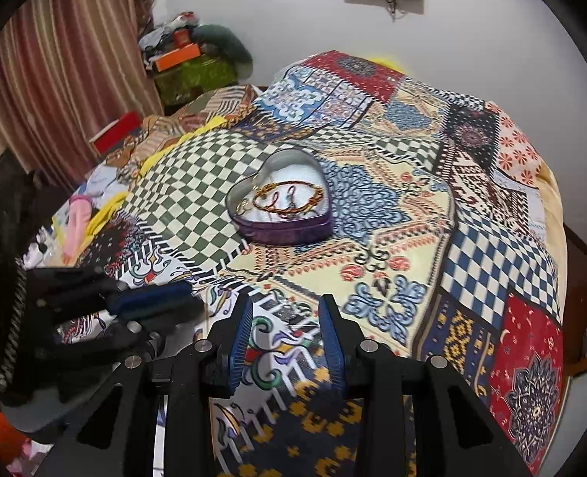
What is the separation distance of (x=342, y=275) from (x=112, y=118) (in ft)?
6.12

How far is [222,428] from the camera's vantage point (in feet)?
0.30

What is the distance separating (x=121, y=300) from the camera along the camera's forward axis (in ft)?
0.36

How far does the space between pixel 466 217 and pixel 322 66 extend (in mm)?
486

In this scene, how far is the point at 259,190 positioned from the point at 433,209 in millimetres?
165

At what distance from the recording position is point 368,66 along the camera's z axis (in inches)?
19.62

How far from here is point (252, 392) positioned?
0.11m

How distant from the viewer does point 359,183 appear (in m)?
0.24

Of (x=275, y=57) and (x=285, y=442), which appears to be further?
(x=275, y=57)

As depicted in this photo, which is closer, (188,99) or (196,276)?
(196,276)

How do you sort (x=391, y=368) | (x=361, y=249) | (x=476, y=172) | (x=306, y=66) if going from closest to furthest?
1. (x=391, y=368)
2. (x=361, y=249)
3. (x=476, y=172)
4. (x=306, y=66)

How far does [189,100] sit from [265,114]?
4.013 ft

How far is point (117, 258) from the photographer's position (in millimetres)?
199

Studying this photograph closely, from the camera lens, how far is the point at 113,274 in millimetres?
187

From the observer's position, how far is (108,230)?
251 mm

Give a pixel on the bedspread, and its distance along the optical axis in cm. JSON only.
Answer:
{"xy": [405, 228], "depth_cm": 17.8}

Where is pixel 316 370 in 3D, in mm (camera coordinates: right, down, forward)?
(14, 75, 120)

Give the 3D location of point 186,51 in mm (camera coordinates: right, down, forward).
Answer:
(-614, -1120, 965)
